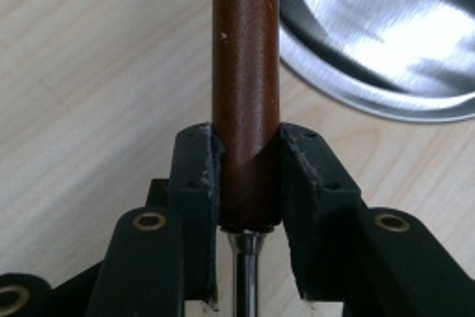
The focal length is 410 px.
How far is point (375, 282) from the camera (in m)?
0.064
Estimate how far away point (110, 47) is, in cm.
15.6
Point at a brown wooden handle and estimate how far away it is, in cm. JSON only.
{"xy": [241, 198], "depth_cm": 9.3}
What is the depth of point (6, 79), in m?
0.149
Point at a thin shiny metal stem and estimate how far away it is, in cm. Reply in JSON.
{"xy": [246, 239], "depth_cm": 9.2}
